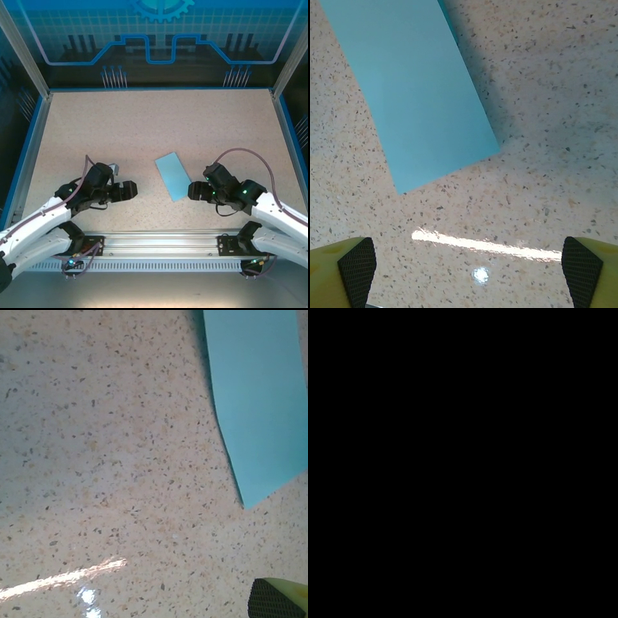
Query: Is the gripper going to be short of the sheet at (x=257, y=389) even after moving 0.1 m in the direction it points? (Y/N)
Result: Y.
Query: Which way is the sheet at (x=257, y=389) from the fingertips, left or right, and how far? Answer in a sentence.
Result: The lateral move that lines the hand up with the sheet at (x=257, y=389) is 0.118 m to the right.
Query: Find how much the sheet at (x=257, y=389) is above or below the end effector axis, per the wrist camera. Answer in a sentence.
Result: In the wrist camera image, the vertical offset of the sheet at (x=257, y=389) from the gripper's pointing line is 0.021 m up.
